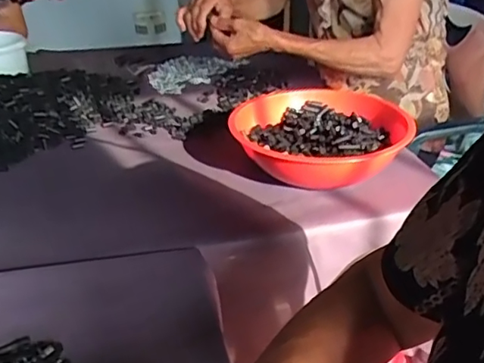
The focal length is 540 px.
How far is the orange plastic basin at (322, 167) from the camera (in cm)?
77.6
